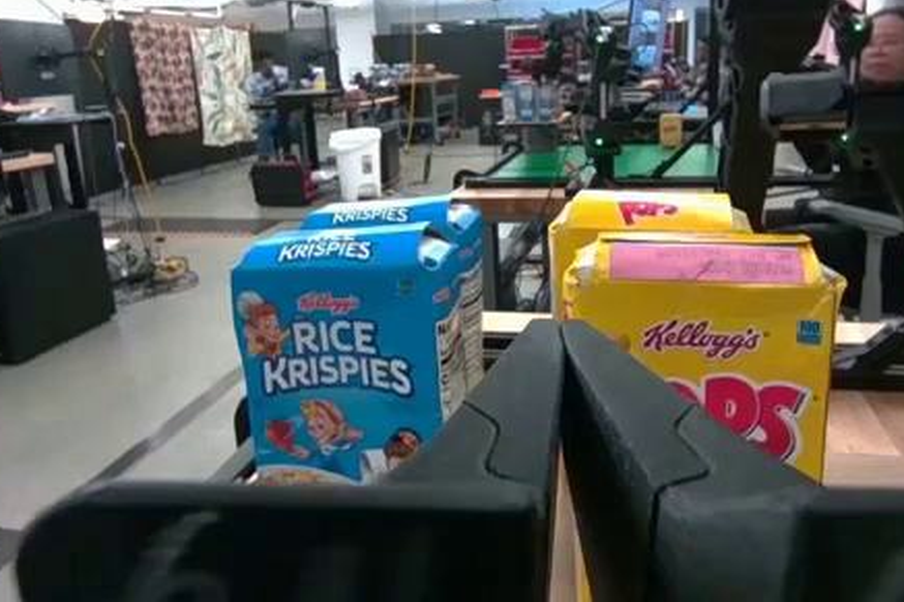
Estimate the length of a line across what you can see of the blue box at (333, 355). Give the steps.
Physical size: about 8.0 cm
Endpoints: (242, 362), (460, 347)
Size in pixels = sqrt((460 - 242)^2 + (362 - 347)^2) = 219 px
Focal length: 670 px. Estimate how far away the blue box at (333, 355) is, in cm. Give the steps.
Distance = focal length * physical size / size in pixels = 670 * 8.0 / 219 = 24.5 cm
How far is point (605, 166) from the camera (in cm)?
186.0
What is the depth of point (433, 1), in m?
5.484
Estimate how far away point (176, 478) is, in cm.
217.1
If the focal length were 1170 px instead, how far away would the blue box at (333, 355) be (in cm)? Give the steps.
Distance = focal length * physical size / size in pixels = 1170 * 8.0 / 219 = 42.7 cm
